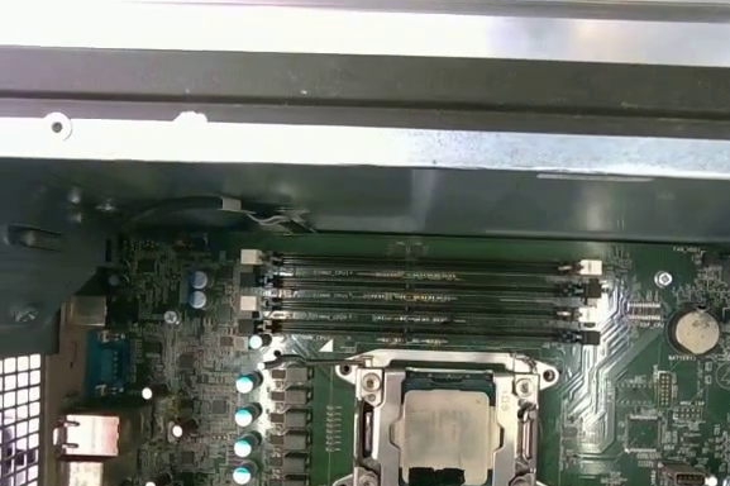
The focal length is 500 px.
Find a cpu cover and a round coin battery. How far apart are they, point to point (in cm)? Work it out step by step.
Cpu cover: pixel (521, 432), depth ≈ 22.7 cm
Round coin battery: pixel (692, 330), depth ≈ 22.6 cm
Offset across the image ≈ 9.0 cm
Depth offset = 22.7 - 22.6 = 0.1 cm
Straight-line distance = √(offset across the image² + depth offset²) = √(9.0² + 0.1²) = 9.0 cm
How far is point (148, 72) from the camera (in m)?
0.08
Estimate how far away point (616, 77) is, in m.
0.08
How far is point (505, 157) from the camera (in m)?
0.08
